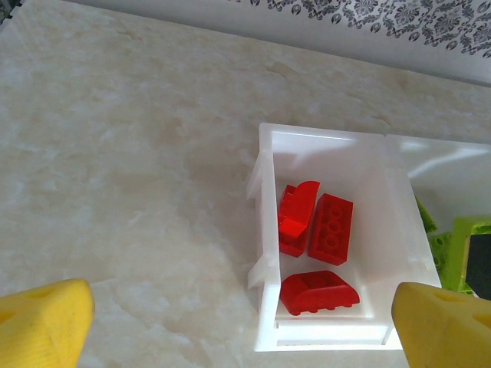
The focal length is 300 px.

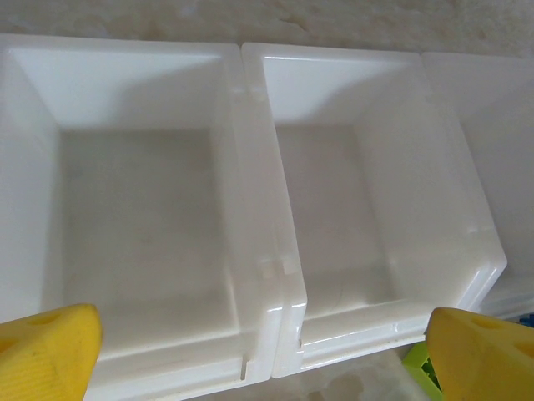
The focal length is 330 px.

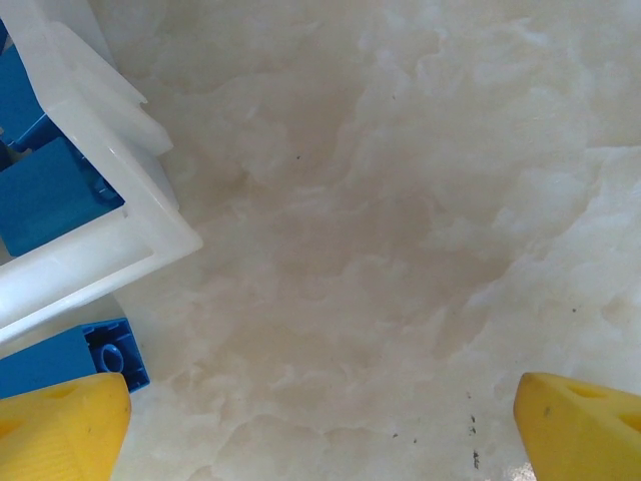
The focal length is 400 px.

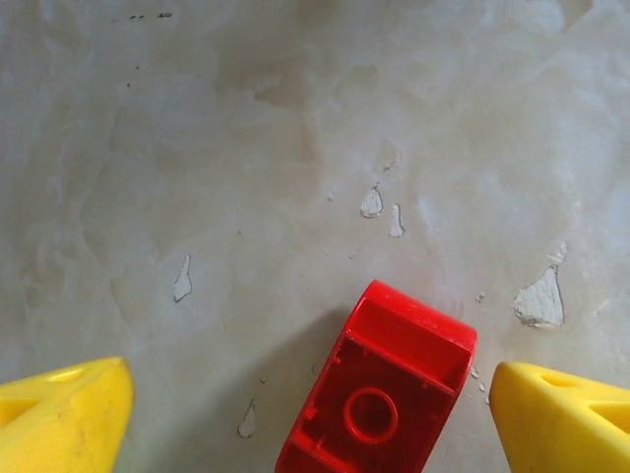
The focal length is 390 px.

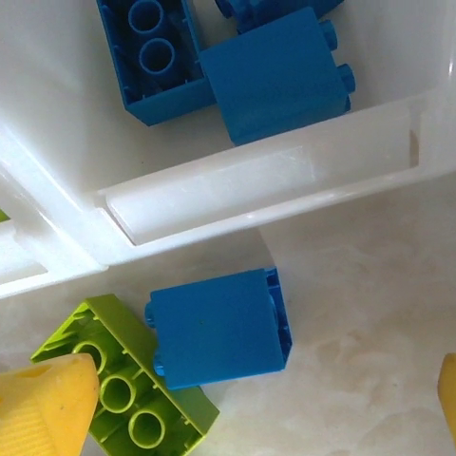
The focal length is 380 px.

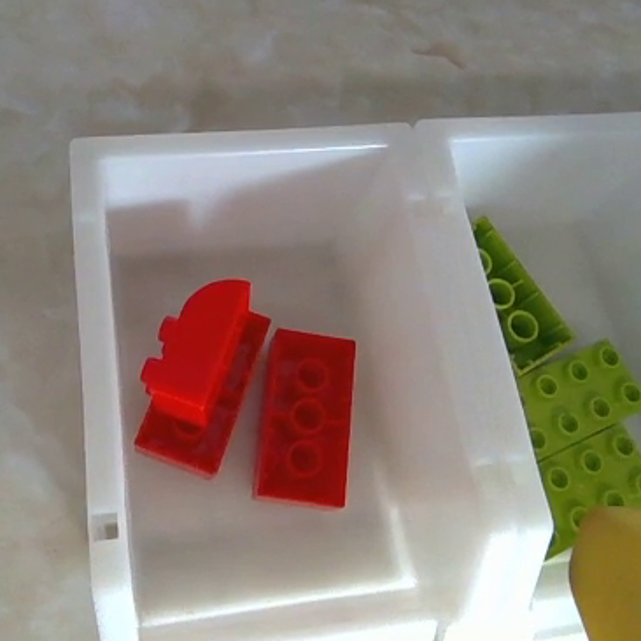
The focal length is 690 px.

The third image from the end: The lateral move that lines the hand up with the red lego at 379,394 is 1.7 centimetres right.
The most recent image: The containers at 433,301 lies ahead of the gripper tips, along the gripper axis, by 12.8 centimetres.
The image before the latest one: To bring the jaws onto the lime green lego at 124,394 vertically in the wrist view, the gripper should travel 4.0 centimetres down.
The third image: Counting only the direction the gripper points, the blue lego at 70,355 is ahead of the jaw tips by 4.4 centimetres.
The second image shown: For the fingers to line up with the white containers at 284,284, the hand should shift 0.9 centimetres right.
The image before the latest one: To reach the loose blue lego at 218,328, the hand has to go left.
